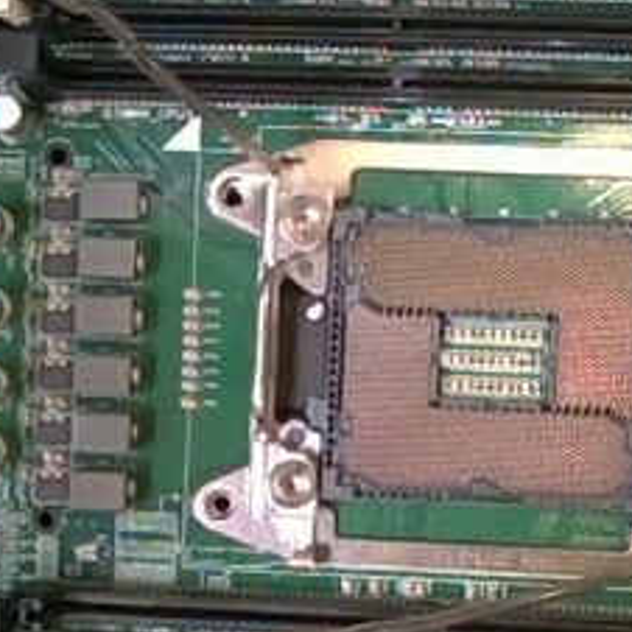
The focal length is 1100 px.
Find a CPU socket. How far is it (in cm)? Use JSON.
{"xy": [487, 390], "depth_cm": 19.5}
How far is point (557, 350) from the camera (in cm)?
19.4
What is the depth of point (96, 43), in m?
0.20
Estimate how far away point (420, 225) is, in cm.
19.4
